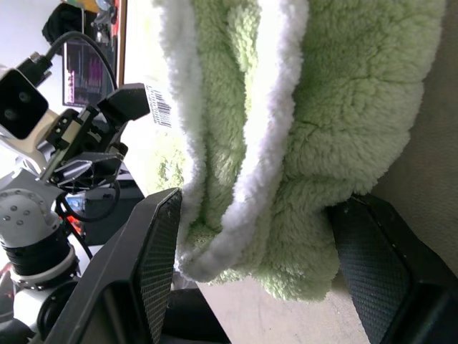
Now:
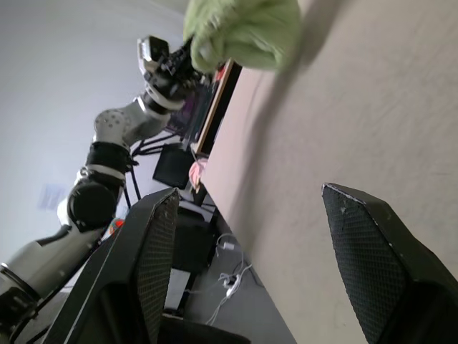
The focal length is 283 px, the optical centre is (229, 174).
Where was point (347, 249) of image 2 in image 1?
on the gripper
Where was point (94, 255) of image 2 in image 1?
on the gripper
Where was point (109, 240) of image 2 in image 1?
on the gripper
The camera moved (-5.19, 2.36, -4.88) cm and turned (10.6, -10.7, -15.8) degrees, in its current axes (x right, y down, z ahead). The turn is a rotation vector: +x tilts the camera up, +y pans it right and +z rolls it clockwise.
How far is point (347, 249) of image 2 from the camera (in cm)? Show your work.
In image 1: it moves with the camera, so can't triangulate
Depth ≈ 8.6 cm
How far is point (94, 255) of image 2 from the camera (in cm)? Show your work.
In image 1: it moves with the camera, so can't triangulate
Depth ≈ 6.6 cm
